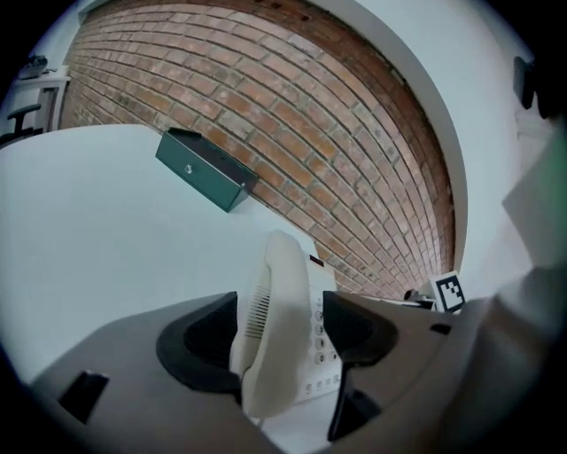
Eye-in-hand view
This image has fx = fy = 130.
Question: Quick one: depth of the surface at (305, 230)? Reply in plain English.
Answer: From the viewpoint of this photo, the surface at (305, 230) is 519 mm away.

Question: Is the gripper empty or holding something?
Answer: Holding something

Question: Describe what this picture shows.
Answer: A gripper is at a white telephone handset beside its keypad base on a white table, with a green metal box further back and a curved-looking brick wall behind.

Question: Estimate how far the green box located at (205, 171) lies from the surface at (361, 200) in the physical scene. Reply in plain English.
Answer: The surface at (361, 200) and the green box located at (205, 171) are 506 mm apart.

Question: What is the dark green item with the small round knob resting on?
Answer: It is resting on the white table.

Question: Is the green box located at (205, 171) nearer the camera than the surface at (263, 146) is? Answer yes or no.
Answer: yes

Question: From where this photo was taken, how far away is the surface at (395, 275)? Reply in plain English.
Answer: The distance from the camera to the surface at (395, 275) comes out to 721 mm.

